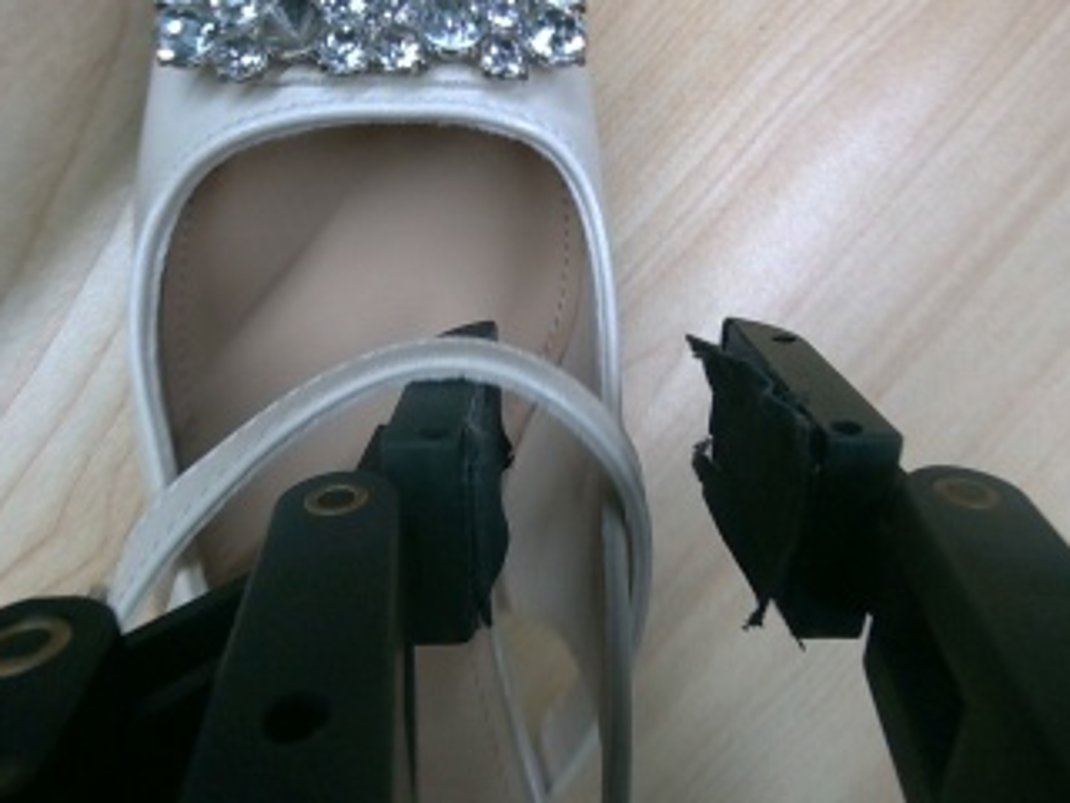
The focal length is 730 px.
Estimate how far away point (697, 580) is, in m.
0.158
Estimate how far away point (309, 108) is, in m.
0.091
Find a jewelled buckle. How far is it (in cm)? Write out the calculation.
Pixel: (239, 38)
Edge pixels: (158, 40), (583, 40)
Apparent size = 583 - 158 = 425 px
True size ≈ 5.4 cm
Depth = focal length · true size / apparent size = 730 · 5.4 / 425 = 9.3 cm
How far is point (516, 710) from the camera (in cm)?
15.5
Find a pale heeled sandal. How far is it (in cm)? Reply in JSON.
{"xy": [372, 205], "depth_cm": 13.8}
